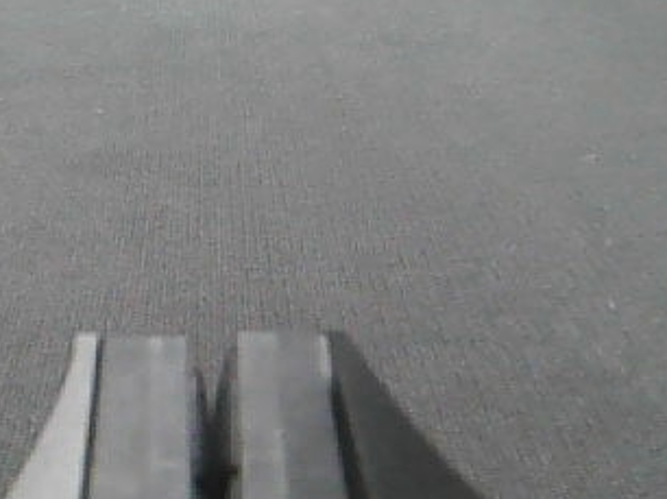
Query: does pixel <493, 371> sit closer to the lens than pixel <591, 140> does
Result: yes
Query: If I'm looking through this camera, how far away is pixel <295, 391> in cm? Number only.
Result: 10.3
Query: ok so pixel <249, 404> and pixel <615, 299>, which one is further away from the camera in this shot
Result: pixel <615, 299>
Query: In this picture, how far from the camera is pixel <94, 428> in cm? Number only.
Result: 9.6
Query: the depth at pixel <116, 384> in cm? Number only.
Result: 10.2
